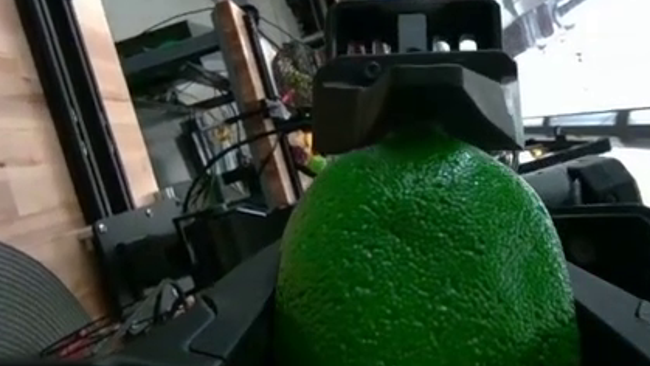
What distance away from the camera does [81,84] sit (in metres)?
0.60

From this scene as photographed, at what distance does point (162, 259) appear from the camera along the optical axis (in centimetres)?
56.3

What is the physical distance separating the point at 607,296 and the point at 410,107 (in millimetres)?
55

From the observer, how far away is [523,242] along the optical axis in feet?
0.25

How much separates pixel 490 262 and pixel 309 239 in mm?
29

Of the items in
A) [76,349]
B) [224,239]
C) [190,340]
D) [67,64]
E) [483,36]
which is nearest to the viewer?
[190,340]

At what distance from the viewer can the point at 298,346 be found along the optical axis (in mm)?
77

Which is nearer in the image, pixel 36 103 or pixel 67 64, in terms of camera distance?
pixel 36 103

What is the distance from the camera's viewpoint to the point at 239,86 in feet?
5.18

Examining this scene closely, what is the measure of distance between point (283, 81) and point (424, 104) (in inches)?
71.05

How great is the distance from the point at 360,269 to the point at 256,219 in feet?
1.54

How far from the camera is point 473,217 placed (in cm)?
7.8

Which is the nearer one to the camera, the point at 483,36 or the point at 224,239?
the point at 483,36

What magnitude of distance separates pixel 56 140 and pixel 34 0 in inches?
5.96

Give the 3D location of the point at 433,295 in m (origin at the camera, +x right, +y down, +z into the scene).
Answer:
(0.016, 0.016, 0.073)

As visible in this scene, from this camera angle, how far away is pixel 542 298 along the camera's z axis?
73mm

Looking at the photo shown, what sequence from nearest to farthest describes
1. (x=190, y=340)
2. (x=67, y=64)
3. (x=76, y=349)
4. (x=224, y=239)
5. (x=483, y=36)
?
1. (x=190, y=340)
2. (x=483, y=36)
3. (x=76, y=349)
4. (x=224, y=239)
5. (x=67, y=64)

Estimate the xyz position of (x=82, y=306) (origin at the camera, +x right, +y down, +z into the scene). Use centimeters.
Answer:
(-23.6, 12.1, 51.4)

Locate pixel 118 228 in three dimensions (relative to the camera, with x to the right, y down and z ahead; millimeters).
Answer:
(-225, 50, 572)

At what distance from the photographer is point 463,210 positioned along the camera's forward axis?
0.08 meters

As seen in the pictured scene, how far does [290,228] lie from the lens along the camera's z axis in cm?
8.9
